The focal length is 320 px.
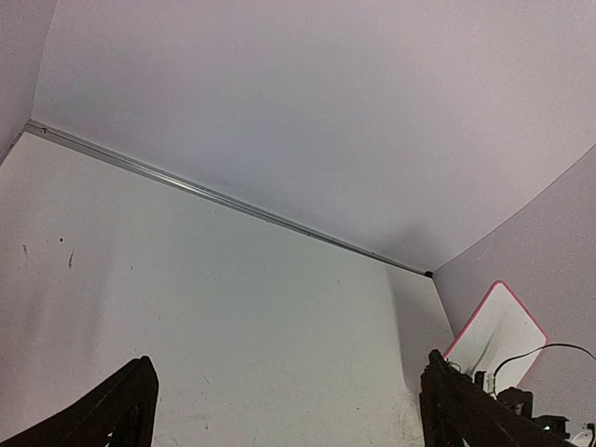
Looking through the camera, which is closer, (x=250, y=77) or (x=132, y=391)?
(x=132, y=391)

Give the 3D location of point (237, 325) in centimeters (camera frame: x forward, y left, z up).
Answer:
(43.2, 7.4, -15.4)

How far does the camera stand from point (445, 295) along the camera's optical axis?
925 millimetres

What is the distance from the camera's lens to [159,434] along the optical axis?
0.272 metres

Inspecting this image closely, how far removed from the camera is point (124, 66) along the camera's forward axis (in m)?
0.392

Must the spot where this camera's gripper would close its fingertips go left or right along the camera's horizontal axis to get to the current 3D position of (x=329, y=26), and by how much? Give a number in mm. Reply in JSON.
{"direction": "right", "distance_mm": 56}

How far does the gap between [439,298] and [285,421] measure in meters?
0.707

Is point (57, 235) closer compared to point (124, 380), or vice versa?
point (124, 380)

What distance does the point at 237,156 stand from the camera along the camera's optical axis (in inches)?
21.62

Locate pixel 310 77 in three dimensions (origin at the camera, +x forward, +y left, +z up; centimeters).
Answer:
(45.4, -3.1, 21.5)

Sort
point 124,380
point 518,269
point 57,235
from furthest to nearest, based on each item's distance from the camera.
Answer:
point 518,269
point 57,235
point 124,380

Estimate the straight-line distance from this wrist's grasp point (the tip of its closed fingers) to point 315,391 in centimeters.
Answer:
40.3

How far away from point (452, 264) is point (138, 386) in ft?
3.432

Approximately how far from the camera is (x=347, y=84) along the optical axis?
1.539ft

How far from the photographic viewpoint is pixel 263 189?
2.017 feet

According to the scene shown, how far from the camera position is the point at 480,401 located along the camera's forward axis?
6.3cm

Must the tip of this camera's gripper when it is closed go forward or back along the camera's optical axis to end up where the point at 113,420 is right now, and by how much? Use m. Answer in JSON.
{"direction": "back", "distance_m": 0.026}

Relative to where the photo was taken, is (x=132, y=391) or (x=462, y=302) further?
(x=462, y=302)

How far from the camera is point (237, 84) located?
1.467 ft

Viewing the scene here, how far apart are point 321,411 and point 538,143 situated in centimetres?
76.3

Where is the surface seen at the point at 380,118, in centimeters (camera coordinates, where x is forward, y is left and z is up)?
(52.6, -15.9, 17.5)

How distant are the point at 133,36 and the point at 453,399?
0.501 metres

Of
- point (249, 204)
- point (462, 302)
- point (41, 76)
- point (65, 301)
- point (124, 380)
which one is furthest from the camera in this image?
point (462, 302)

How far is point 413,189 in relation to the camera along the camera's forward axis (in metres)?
0.671

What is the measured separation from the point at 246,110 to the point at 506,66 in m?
0.487

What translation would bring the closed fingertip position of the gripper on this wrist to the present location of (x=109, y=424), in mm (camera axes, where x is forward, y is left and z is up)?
(-28, 51, -6)

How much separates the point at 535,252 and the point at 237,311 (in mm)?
830
